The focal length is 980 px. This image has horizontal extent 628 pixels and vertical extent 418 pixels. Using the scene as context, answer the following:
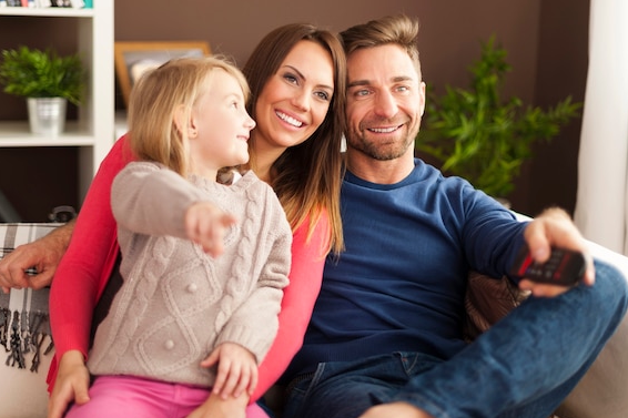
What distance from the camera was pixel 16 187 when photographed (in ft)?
11.0

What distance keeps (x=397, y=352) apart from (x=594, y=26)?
5.64 feet

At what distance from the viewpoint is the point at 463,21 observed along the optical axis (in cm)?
368

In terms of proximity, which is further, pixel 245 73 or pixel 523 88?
pixel 523 88

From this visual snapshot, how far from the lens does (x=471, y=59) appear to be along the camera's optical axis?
3.71 metres

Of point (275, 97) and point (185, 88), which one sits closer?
point (185, 88)

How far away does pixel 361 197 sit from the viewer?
1.94 metres

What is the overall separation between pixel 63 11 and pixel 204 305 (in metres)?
1.67

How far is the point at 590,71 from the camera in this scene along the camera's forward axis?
3.12 meters

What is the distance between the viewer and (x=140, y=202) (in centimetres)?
139

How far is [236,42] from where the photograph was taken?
3451mm

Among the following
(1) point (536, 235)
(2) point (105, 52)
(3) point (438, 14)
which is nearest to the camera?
(1) point (536, 235)

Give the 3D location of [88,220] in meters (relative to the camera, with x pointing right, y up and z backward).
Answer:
(-0.39, -0.02, -1.71)

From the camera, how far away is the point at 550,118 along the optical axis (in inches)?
133

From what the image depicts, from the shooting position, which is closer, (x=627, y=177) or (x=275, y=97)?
(x=275, y=97)

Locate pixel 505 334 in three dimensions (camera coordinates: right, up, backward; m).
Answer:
(0.29, -0.19, -1.46)

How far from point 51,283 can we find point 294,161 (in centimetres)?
52

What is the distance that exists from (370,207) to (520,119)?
191 cm

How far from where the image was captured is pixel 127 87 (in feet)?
10.4

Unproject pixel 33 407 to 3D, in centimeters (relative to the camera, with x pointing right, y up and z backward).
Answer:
(-52, -37, -183)

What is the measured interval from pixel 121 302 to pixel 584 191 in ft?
6.49

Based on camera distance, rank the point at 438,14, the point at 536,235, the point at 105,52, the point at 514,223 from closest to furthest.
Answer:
the point at 536,235 → the point at 514,223 → the point at 105,52 → the point at 438,14

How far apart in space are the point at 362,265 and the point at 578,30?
200 centimetres
